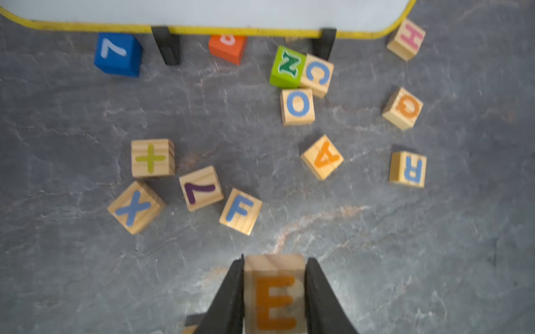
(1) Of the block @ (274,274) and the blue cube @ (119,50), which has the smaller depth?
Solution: the block
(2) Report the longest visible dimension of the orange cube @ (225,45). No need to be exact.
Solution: 3 cm
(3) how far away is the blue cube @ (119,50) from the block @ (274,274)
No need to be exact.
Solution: 21 cm
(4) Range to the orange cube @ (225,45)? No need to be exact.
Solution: 18 cm
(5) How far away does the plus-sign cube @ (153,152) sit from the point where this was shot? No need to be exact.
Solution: 16 cm
